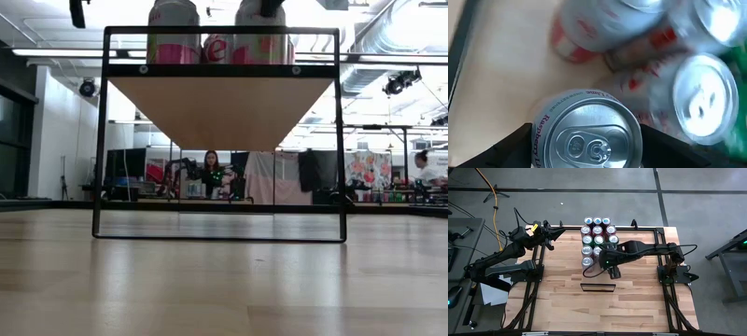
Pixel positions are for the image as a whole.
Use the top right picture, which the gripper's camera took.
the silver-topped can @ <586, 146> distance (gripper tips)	21 millimetres
